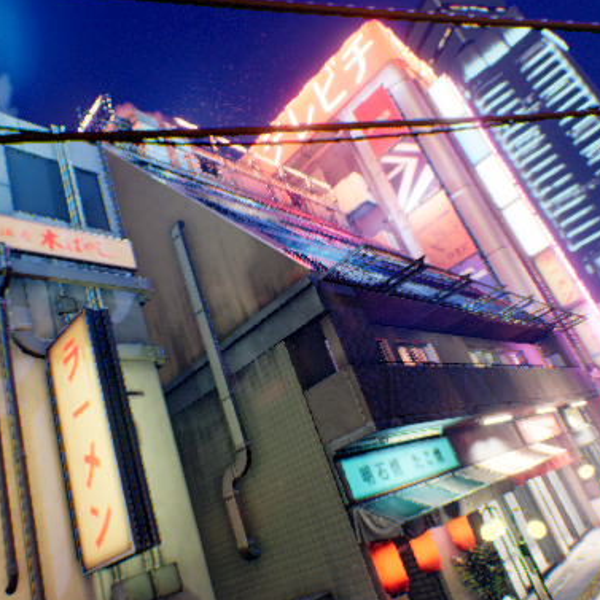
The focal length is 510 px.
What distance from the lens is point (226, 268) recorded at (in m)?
11.3

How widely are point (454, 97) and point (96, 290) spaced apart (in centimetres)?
3056

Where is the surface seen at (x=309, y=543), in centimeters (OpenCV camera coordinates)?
(16, 443, 903)

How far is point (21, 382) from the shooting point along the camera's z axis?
764 centimetres

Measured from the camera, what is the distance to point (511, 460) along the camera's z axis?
45.5ft

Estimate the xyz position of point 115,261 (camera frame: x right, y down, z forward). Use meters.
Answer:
(-3.62, -0.73, 9.91)

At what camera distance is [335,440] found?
900 centimetres

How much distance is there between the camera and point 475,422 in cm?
1355

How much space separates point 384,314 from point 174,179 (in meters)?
7.76

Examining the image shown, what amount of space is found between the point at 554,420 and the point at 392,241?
15254mm

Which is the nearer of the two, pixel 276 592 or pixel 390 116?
pixel 276 592

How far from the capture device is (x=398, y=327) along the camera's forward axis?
14.3m

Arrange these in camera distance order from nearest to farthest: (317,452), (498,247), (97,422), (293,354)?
(97,422)
(317,452)
(293,354)
(498,247)

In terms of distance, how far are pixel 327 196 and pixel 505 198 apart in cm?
1084

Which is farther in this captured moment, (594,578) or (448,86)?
(448,86)

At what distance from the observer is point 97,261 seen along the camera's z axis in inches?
378

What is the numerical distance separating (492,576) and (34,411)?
10.1 meters

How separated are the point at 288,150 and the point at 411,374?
32.8m

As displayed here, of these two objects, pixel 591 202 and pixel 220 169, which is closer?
pixel 220 169

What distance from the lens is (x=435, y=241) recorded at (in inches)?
1203

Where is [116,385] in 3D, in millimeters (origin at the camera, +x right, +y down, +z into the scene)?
(-2534, 1197, 6912)

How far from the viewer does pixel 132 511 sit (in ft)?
19.9

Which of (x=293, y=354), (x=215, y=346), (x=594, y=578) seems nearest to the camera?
(x=293, y=354)
